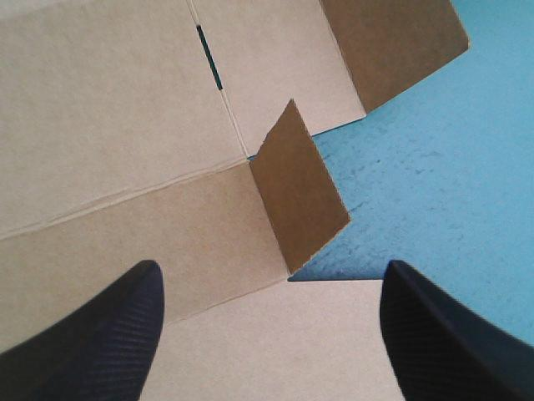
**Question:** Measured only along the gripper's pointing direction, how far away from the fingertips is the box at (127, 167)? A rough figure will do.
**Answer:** About 0.20 m, forward only.

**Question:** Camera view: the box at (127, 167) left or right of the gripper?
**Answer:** Going by the photo, left.

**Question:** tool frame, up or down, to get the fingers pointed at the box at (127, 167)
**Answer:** It's down in the gripper's frame.

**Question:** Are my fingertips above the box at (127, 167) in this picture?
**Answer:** No.

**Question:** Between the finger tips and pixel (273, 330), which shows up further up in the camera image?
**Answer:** In the camera image, the finger tips appear further up.

